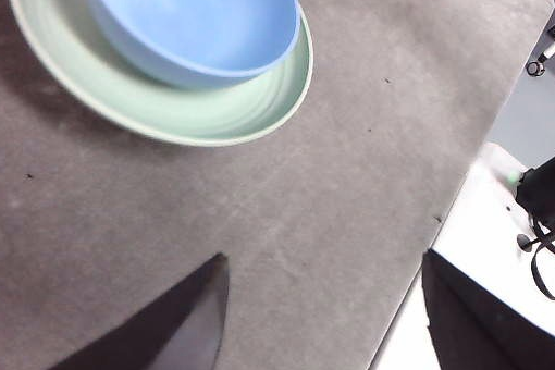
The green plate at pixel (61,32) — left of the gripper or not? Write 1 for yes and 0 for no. 1
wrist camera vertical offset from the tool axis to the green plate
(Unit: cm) Up 2.9 cm
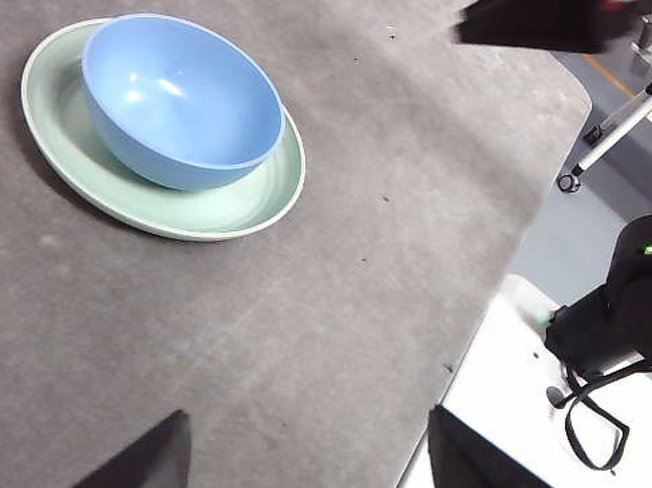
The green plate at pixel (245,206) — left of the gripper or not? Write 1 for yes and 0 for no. 1
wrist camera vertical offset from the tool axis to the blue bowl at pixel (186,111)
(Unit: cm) Up 2.9 cm
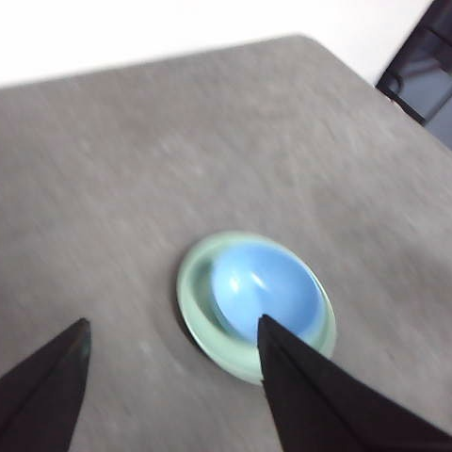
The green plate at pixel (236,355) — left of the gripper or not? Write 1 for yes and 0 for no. 0
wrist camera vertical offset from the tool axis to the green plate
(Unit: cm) Down 24.6 cm
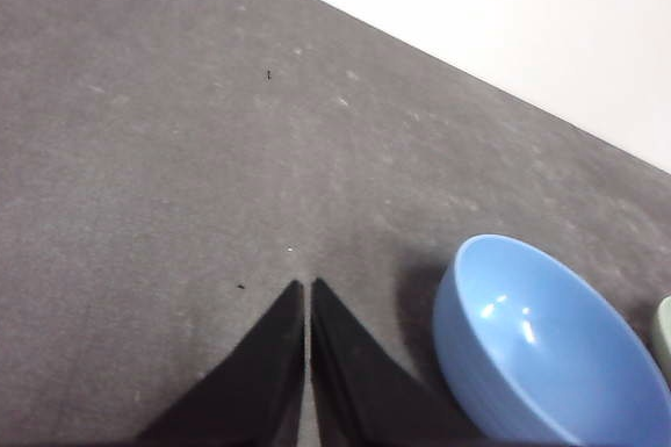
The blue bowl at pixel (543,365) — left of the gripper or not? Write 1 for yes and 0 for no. 0
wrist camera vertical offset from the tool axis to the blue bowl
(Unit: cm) Down 15.0 cm
